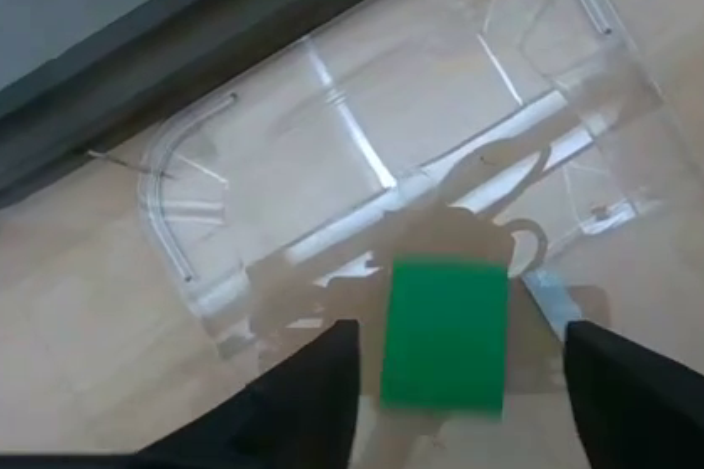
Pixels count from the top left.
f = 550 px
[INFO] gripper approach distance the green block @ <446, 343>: 20 mm.
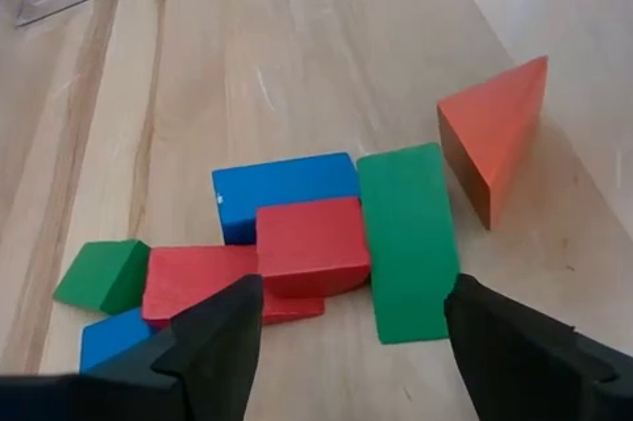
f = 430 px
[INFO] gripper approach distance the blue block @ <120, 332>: 35 mm.
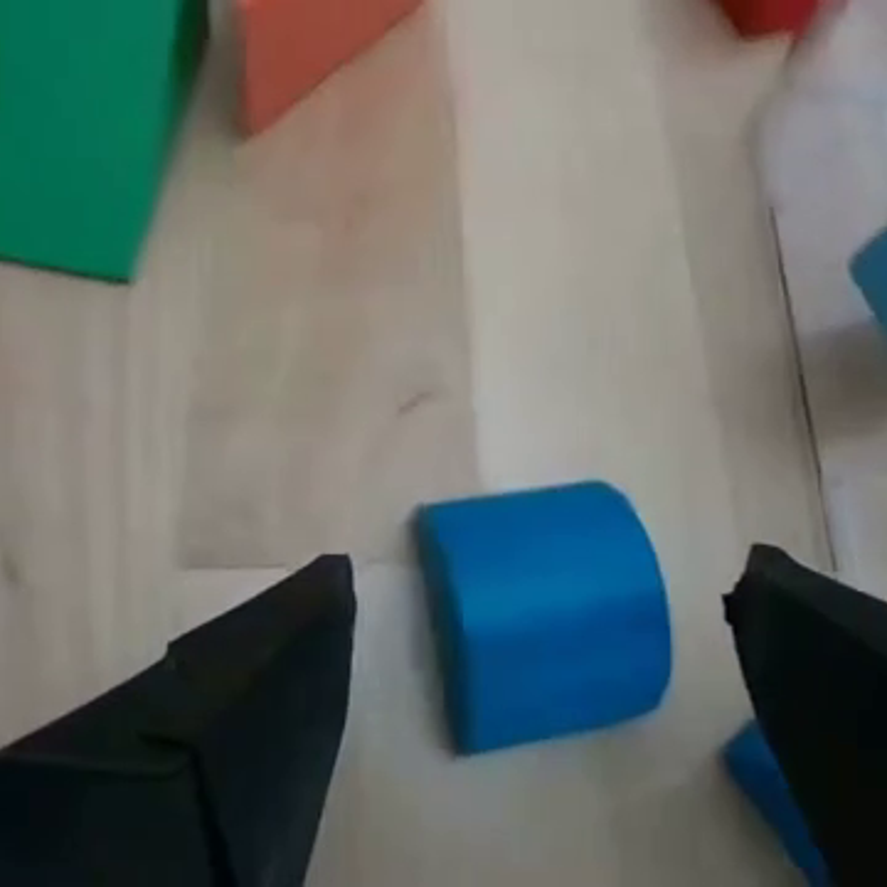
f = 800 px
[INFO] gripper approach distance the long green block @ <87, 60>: 50 mm.
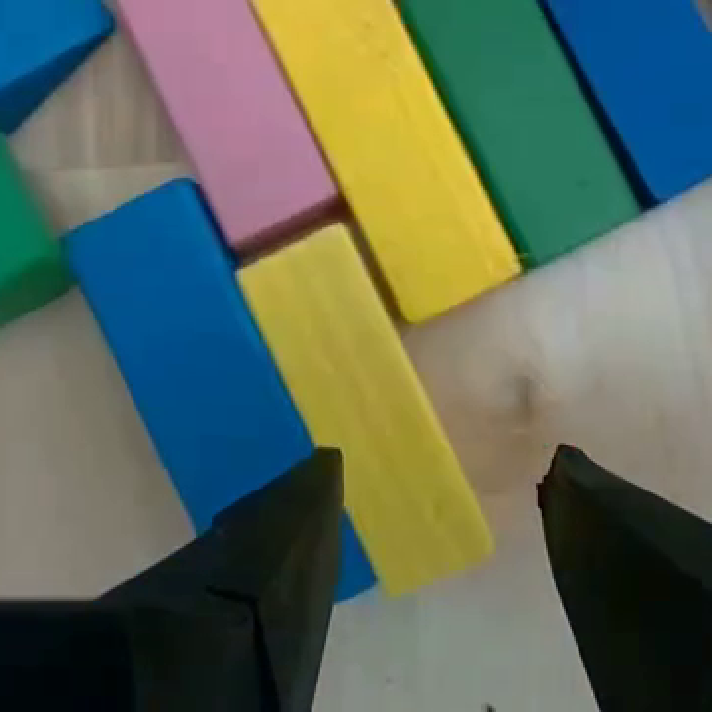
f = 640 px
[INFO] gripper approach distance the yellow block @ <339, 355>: 23 mm.
